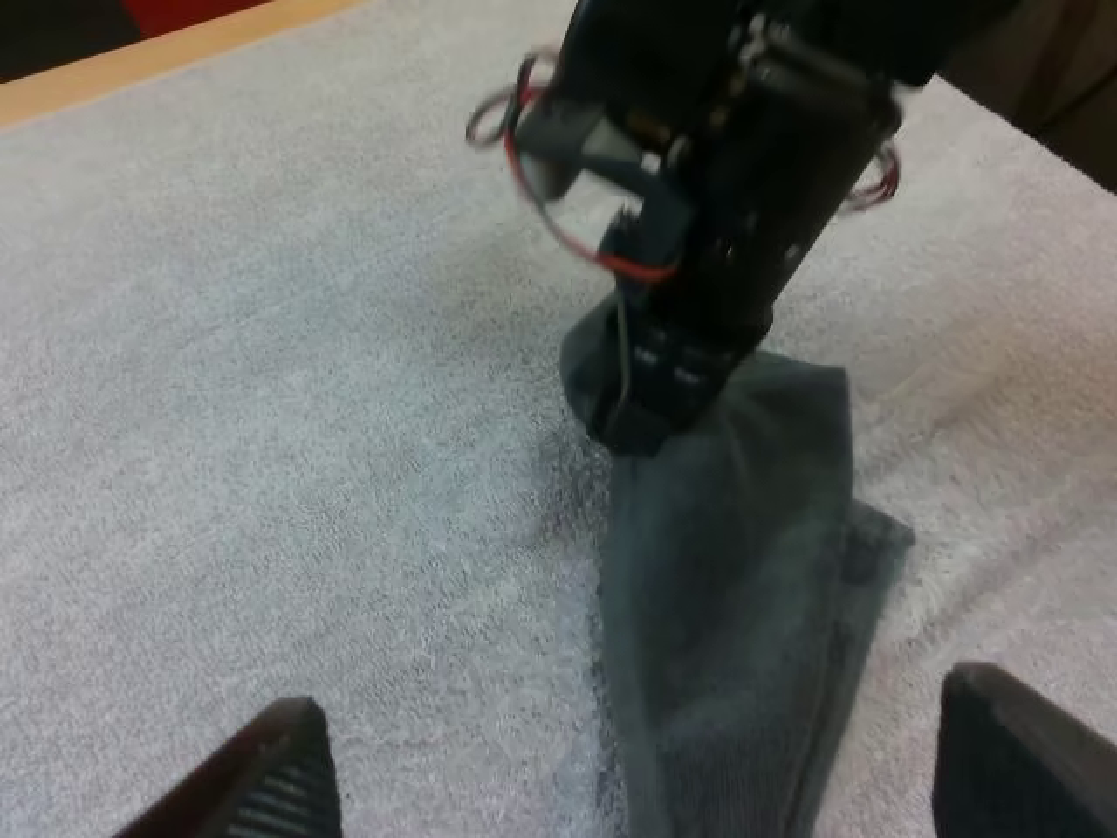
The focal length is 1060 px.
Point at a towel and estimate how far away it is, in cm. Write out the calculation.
Location: (733, 596)
Endpoints: (601, 594), (883, 596)
Span in pixels = √((883 - 601)² + (596 - 594)²) = 282 px
Real span ≈ 12.2 cm
Distance = focal length × real span / span in pixels = 1060 × 12.2 / 282 = 45.9 cm
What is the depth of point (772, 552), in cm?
45.5
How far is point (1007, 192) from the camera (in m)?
0.580
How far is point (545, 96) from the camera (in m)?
0.329
